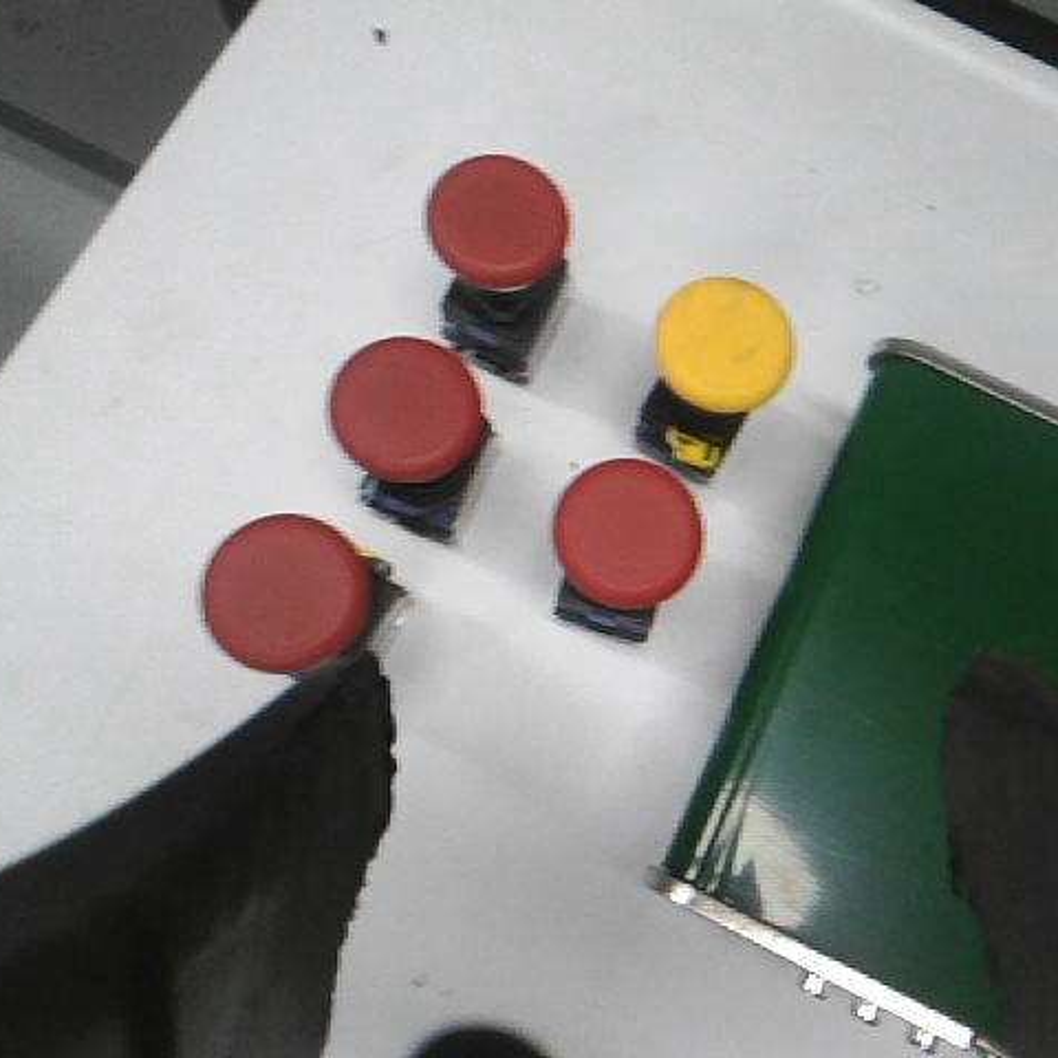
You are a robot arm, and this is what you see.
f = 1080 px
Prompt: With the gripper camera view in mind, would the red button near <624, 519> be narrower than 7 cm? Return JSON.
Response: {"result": true}

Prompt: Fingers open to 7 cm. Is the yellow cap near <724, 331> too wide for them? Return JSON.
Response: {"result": false}

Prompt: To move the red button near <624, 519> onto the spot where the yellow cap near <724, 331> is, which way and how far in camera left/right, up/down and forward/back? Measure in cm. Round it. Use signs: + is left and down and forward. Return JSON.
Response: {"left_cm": -3, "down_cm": -5, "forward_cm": 2}

